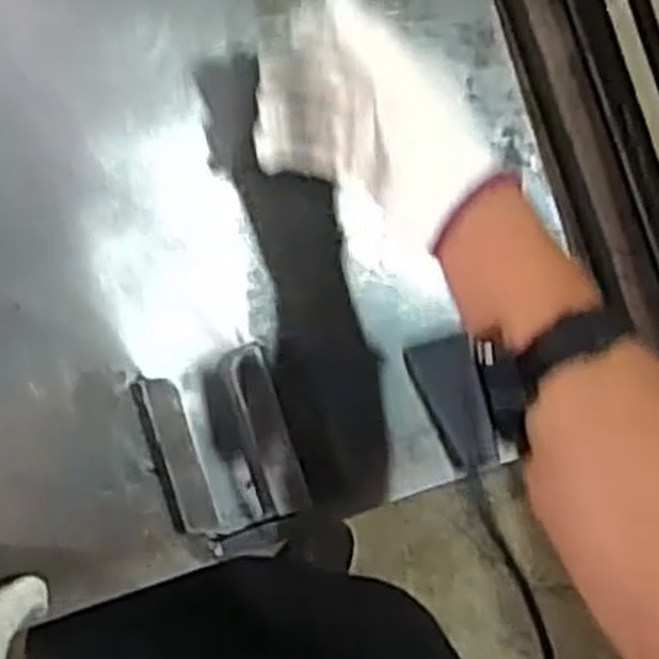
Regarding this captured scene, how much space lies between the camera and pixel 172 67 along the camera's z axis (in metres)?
0.665

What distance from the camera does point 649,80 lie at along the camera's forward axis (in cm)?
140.0

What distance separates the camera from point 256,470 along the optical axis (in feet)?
2.260

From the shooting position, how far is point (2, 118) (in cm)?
65.2

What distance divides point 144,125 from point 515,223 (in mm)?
277

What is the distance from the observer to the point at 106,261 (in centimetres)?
66.8

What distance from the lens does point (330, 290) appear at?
2.312 feet

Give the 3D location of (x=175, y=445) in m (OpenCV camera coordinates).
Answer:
(-0.105, 0.079, 0.662)

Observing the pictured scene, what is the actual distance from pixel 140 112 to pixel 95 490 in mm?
265

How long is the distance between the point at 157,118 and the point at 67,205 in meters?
0.087

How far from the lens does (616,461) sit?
468 mm

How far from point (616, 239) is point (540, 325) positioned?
105.9cm

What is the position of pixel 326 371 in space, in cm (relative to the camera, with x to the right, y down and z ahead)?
(-0.3, 3.0, 71.0)

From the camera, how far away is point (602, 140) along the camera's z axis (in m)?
1.485

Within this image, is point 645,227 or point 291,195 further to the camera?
point 645,227

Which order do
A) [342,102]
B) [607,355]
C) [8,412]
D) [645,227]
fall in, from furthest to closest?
[645,227] > [8,412] > [342,102] > [607,355]

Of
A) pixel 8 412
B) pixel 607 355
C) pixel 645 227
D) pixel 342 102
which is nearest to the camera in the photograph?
pixel 607 355

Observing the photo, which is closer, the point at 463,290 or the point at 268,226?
the point at 463,290

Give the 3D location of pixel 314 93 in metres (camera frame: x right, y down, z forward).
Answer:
(-0.010, -0.144, 0.606)

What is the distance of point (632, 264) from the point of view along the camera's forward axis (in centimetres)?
149.6

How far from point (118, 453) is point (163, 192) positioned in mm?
184

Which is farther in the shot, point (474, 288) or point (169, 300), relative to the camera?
point (169, 300)

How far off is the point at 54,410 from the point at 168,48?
0.862 ft
